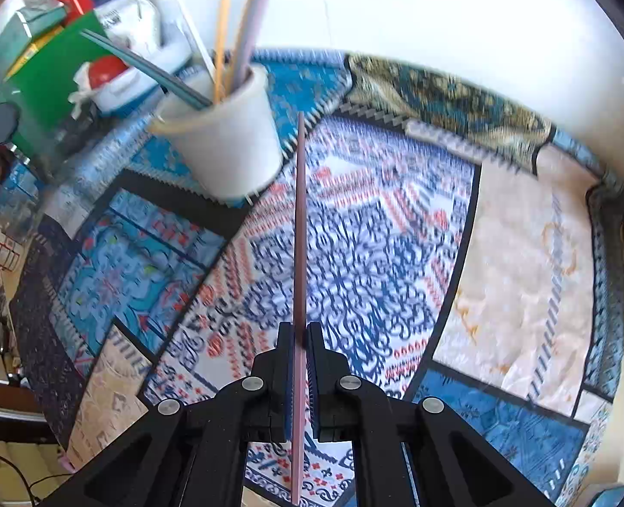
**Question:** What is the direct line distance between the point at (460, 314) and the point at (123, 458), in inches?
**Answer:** I'd say 7.8 inches.

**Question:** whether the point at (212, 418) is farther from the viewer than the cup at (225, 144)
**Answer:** no

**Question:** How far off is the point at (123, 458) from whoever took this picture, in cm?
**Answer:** It's roughly 3.9 centimetres from the lens.

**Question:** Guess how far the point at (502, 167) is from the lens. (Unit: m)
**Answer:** That's 0.215 metres.

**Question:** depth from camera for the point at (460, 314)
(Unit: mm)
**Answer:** 164 millimetres.

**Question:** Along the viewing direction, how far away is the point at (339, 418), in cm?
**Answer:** The depth is 6.7 centimetres.

